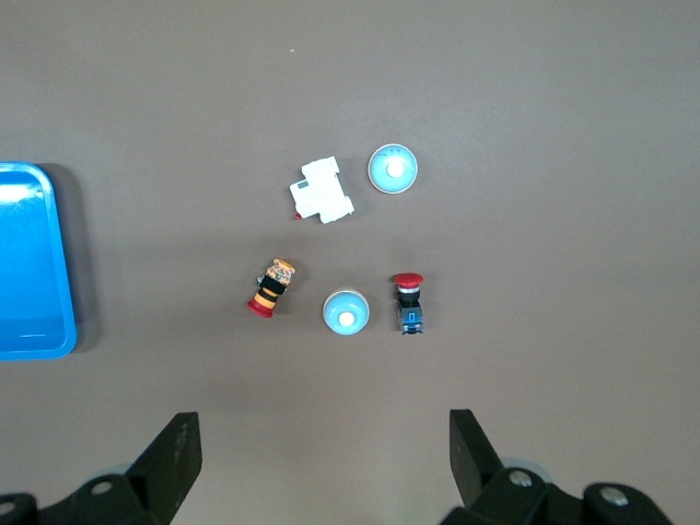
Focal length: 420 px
| the red-topped button at (409, 281) left-right relation to gripper | right |
| gripper advance to level with the red-topped button at (409, 281) (centimetres) | 39.7 |
